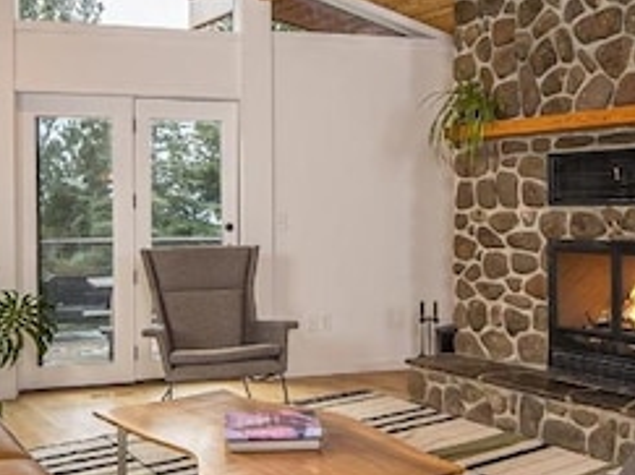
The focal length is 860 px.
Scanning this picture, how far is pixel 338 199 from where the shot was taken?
20.7 feet

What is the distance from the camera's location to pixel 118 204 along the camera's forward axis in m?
5.89

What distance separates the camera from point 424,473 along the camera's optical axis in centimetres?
269

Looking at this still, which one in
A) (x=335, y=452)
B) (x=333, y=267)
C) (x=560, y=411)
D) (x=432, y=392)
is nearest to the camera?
(x=335, y=452)

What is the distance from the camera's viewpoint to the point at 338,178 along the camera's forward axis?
630 cm

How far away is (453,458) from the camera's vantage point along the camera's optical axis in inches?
165

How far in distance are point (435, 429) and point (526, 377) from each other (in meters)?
0.59

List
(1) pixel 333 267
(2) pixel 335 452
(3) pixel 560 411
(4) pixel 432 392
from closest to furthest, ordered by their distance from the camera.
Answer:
(2) pixel 335 452 < (3) pixel 560 411 < (4) pixel 432 392 < (1) pixel 333 267

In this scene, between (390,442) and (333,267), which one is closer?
(390,442)

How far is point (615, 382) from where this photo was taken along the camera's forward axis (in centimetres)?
458

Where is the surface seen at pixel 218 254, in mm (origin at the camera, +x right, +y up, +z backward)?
(-605, -95, -5298)

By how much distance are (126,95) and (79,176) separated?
632 millimetres

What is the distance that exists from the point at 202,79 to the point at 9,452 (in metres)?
3.58

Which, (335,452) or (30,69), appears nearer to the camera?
(335,452)

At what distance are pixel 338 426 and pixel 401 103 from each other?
3692 mm

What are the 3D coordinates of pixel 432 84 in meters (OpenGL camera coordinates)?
(0.88, 1.18, -6.49)

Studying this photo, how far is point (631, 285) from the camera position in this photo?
180 inches

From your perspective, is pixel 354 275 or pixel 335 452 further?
pixel 354 275

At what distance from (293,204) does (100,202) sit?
1.35 m

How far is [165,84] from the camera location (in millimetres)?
5879

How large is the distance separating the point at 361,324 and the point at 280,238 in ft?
2.92

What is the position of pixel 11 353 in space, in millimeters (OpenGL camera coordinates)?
(-1807, -678, -5185)

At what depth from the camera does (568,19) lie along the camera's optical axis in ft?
15.9
